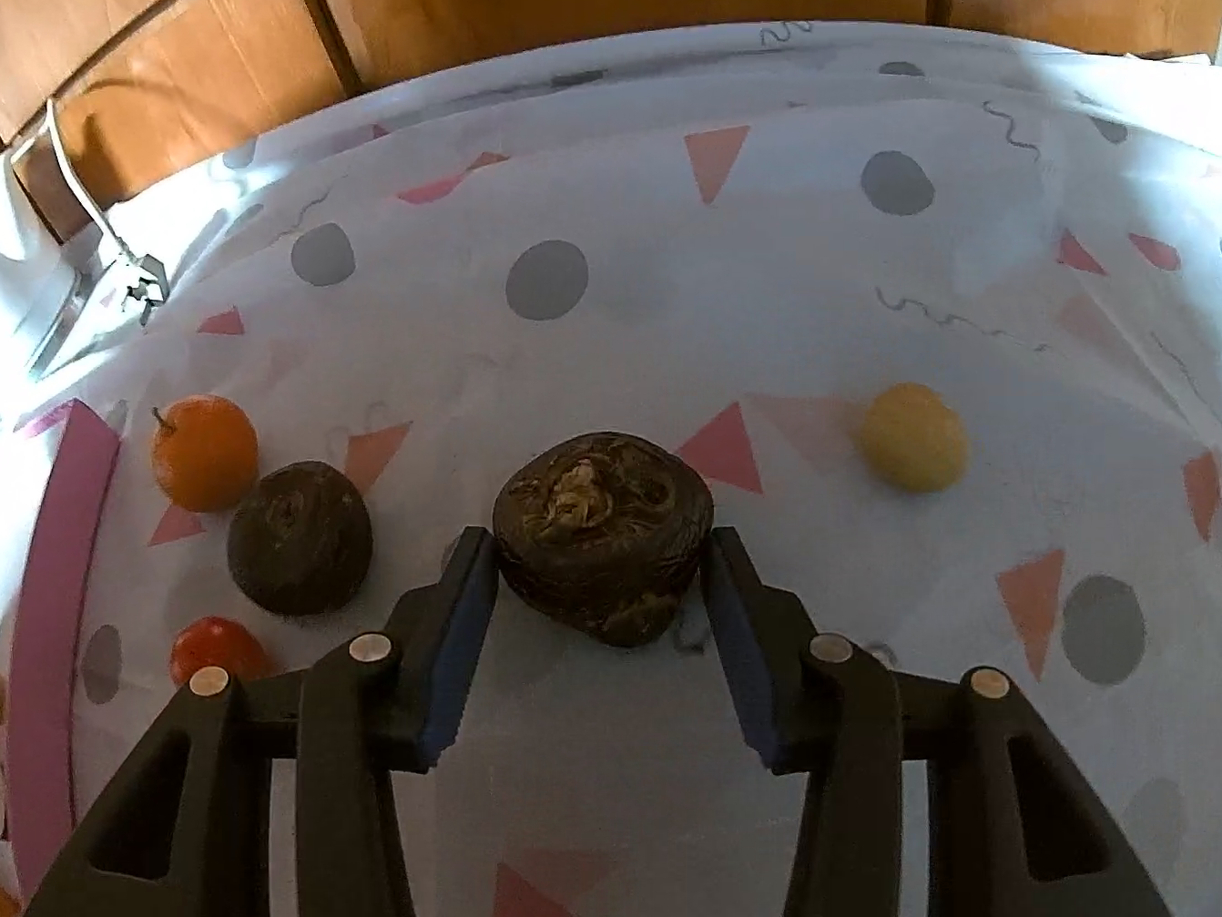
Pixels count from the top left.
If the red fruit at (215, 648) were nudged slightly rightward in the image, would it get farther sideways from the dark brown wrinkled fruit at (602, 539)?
No

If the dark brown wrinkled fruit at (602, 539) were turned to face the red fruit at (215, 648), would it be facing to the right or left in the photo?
Left

